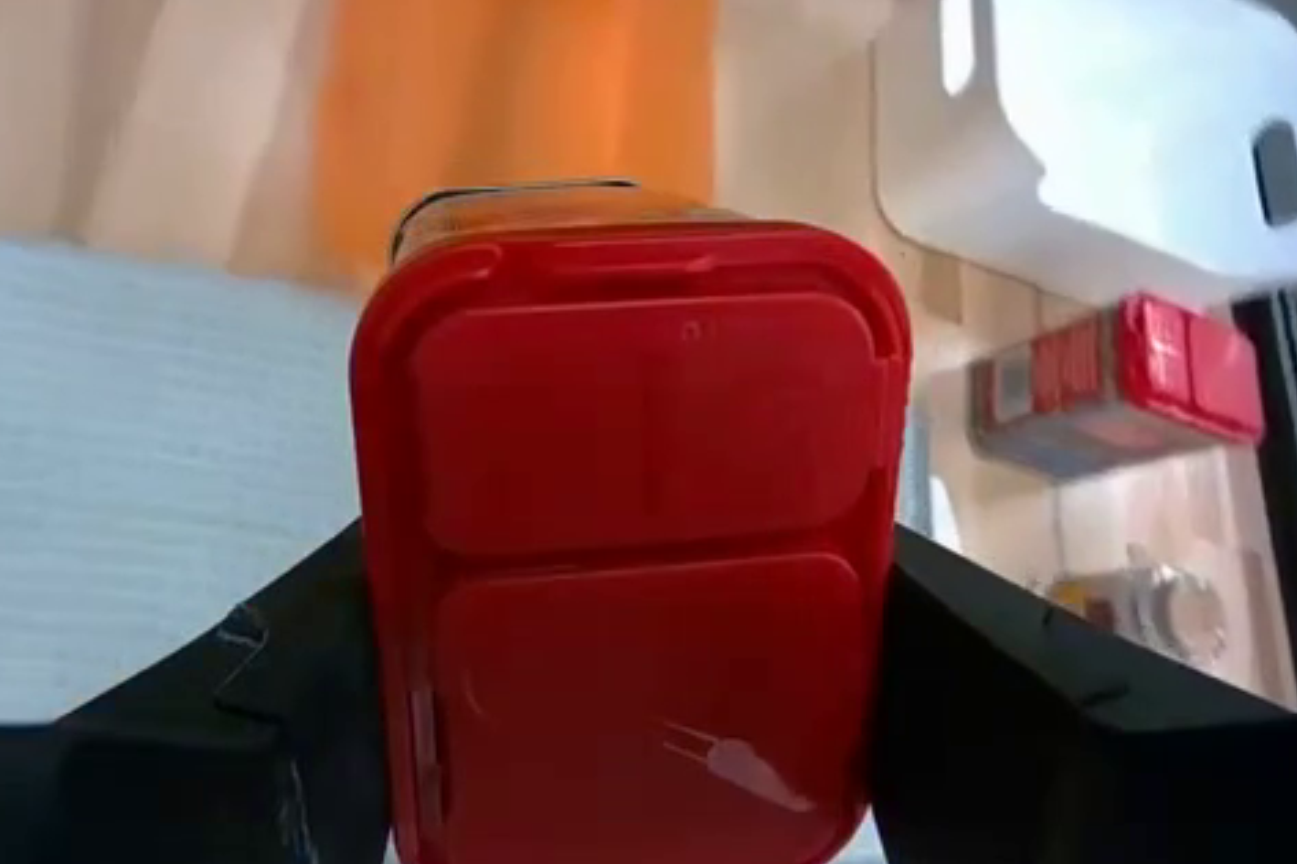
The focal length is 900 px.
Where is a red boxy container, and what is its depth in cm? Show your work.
Position in the image: (637, 352)
Endpoints: (365, 538), (888, 532)
Apparent span = √((888 - 365)² + (538 - 532)²) = 523 px
True span ≈ 4.5 cm
Distance from the camera = focal length × true span / apparent span = 900 × 4.5 / 523 = 7.7 cm
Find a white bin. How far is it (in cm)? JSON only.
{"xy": [1087, 75], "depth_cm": 46.7}
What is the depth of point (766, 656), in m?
0.080
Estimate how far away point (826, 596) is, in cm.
7.9
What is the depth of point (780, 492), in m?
0.076
